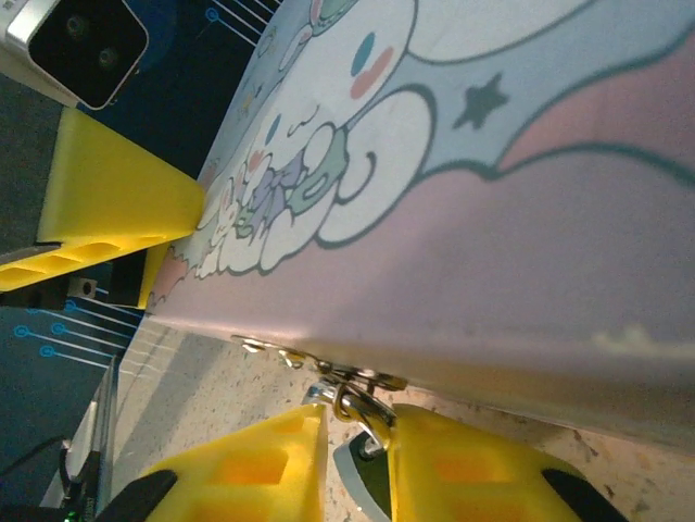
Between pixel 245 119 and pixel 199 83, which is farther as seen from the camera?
pixel 199 83

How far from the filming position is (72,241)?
103 millimetres

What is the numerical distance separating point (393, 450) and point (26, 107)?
116 mm

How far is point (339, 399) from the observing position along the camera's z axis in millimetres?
87

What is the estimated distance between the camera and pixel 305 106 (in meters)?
0.079

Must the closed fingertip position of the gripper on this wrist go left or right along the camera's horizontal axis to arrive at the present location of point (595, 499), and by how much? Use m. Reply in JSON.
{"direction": "right", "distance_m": 0.031}

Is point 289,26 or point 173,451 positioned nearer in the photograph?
point 289,26

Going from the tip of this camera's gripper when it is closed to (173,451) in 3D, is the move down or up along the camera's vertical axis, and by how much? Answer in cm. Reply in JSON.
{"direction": "down", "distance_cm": 8.9}

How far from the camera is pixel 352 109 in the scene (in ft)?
0.199

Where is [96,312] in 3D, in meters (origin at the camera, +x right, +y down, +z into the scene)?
(-0.377, 0.070, 0.628)

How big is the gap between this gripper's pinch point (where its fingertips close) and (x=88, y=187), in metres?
0.086

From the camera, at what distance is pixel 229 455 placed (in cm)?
7.1

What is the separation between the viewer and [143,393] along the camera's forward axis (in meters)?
0.410

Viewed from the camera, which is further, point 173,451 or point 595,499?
point 173,451

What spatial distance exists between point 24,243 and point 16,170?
0.018m

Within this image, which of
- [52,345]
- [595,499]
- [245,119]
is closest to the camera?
[595,499]

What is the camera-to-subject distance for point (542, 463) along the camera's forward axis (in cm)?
6.5

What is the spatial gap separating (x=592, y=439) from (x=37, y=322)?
707mm

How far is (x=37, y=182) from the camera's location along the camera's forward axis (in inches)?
3.99

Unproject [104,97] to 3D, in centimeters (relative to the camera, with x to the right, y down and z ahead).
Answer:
(-10.8, -7.4, 18.6)

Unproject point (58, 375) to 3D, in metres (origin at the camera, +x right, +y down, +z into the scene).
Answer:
(-0.431, 0.163, 0.623)

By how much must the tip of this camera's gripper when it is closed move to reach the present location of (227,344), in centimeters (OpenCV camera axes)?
(-8.1, 1.7, 18.6)

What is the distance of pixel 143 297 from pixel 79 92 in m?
0.090

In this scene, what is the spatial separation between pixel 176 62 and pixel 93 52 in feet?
1.625

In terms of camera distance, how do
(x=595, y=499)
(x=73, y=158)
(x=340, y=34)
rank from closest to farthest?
(x=595, y=499) → (x=340, y=34) → (x=73, y=158)

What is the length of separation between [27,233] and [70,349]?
635 millimetres

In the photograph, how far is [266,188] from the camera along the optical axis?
0.081 meters
